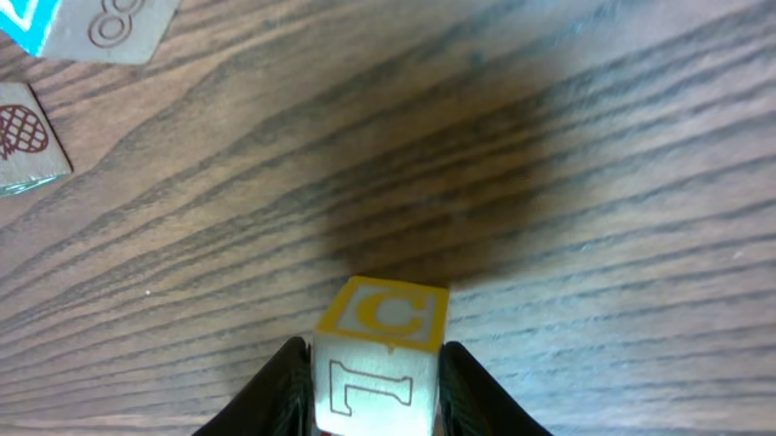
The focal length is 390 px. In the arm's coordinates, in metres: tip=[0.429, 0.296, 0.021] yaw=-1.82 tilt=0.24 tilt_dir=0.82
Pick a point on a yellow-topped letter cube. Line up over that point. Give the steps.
Yellow-topped letter cube: at (381, 326)
Where the gripper would land: (383, 360)
Error right in the picture ≈ -0.001 m
Error up in the picture ≈ 0.011 m
Picture right, in the arm's axes = (cos(yaw), sin(yaw)) = (cos(-1.82), sin(-1.82)) = (-0.247, -0.969)
Picture up, in the arm's axes = (-sin(yaw), cos(yaw)) = (0.969, -0.247)
Move = error right × picture right + error up × picture up = -0.001 × (-0.247, -0.969) + 0.011 × (0.969, -0.247) = (0.011, -0.002) m
Target = tip + move = (0.429, 0.296) + (0.011, -0.002) = (0.440, 0.294) m
Length of the move = √(0.011² + (-0.002)²) = 0.011 m
Lined up before moving (within 0.02 m)? 0.011 < 0.02, so yes
